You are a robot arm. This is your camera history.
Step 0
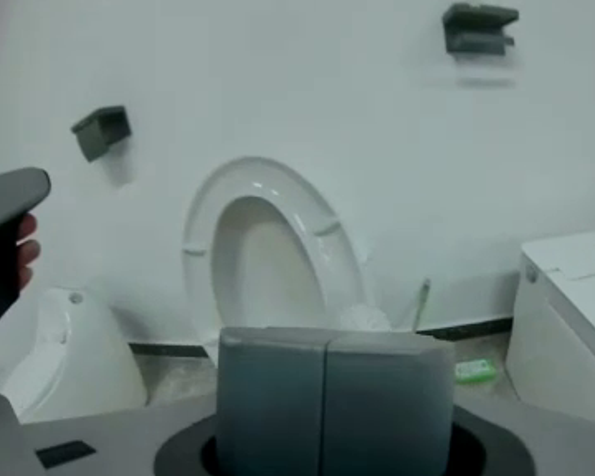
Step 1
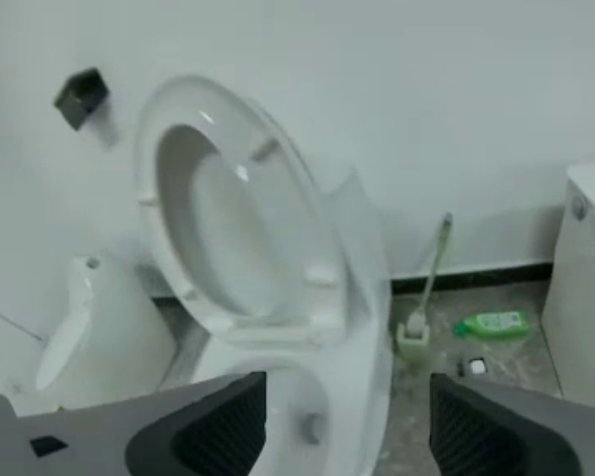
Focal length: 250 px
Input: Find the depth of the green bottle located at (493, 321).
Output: approx. 58.8 cm
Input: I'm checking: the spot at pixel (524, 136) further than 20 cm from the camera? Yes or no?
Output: yes
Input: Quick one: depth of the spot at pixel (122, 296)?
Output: approx. 92.5 cm
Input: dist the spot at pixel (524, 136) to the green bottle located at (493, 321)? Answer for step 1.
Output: approx. 53.5 cm
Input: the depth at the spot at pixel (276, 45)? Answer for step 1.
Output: approx. 48.8 cm
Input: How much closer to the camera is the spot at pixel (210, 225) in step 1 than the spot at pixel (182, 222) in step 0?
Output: 40.4 cm
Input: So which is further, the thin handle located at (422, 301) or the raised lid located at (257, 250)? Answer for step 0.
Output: the thin handle
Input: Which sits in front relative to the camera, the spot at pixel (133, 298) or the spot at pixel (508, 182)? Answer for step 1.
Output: the spot at pixel (508, 182)
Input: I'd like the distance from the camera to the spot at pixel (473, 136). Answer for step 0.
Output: approx. 54.9 cm
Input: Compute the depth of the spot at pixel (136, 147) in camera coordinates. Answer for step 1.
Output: approx. 38.0 cm
